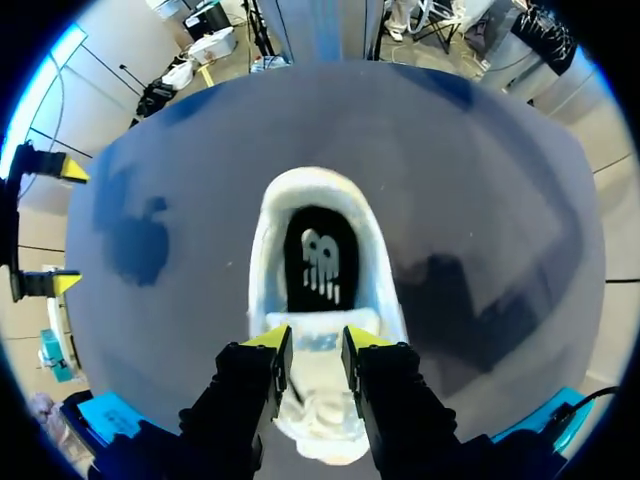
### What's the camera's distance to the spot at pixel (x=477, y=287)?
Approx. 7.4 inches.

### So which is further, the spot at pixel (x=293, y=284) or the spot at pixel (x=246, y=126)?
The spot at pixel (x=246, y=126).

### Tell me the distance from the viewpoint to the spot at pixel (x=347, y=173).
Approx. 8.5 inches.

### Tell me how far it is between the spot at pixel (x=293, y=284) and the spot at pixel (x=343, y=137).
Approx. 6.7 inches.

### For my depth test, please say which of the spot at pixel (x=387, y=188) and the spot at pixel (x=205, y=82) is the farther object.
The spot at pixel (x=205, y=82).

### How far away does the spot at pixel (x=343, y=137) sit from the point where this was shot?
Approx. 8.6 inches.

